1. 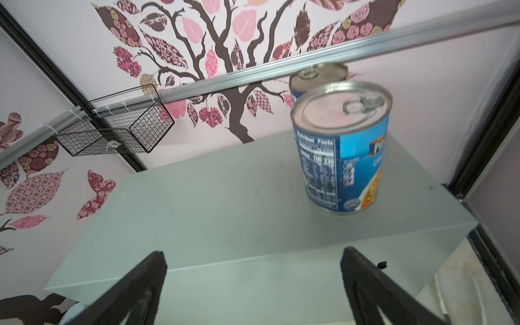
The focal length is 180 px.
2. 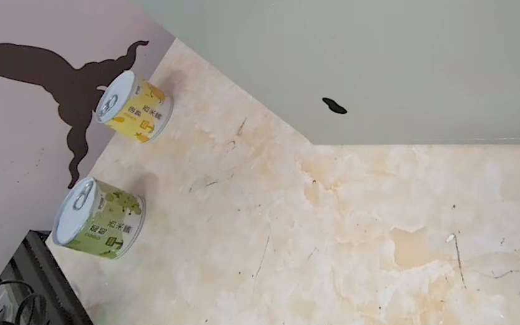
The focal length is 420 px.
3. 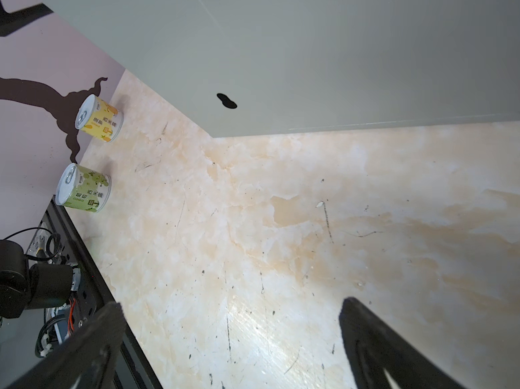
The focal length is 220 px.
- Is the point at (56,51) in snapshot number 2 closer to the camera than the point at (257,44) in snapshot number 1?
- no
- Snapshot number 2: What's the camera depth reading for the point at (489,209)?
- 26.7 cm
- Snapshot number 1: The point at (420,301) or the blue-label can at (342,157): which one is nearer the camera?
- the blue-label can at (342,157)
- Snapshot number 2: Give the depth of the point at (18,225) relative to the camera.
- 77.5 cm
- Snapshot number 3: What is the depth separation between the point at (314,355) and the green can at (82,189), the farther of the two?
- 17.2 cm
